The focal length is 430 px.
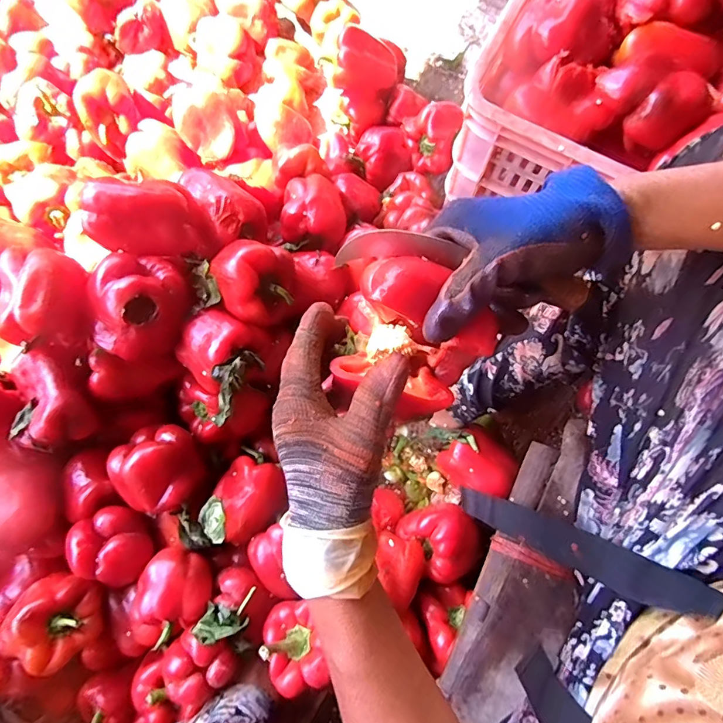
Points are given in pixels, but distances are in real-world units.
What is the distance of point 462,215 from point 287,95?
54.2cm

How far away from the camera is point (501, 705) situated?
396 mm

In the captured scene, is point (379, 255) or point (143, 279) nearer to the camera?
point (379, 255)

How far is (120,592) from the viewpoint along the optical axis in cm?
52.9

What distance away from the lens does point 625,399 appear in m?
0.345

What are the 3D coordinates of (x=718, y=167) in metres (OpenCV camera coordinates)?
(0.202, -0.110, 0.242)

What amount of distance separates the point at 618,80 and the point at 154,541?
2.330ft

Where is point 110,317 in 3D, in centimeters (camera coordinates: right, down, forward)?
(-26.9, -4.7, 45.8)

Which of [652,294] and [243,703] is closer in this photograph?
[652,294]

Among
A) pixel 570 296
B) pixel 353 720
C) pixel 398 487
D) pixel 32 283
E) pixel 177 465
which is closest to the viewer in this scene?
pixel 353 720

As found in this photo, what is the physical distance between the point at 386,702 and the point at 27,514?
0.462 meters

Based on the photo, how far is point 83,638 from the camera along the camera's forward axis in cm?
49.1

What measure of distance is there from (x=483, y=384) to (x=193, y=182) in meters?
0.428

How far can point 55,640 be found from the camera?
473 mm

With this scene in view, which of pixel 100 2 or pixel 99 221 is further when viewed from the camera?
pixel 100 2

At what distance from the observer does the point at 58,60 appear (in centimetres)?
69.5

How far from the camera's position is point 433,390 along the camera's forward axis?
29.0 cm

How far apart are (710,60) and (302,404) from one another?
570mm

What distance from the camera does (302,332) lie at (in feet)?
0.926

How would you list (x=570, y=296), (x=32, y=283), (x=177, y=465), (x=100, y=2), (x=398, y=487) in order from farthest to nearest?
1. (x=100, y=2)
2. (x=398, y=487)
3. (x=177, y=465)
4. (x=32, y=283)
5. (x=570, y=296)

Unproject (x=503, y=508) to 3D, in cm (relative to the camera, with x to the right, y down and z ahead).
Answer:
(15.0, 15.5, 45.1)

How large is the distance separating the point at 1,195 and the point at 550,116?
0.743 meters

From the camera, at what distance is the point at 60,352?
491 mm
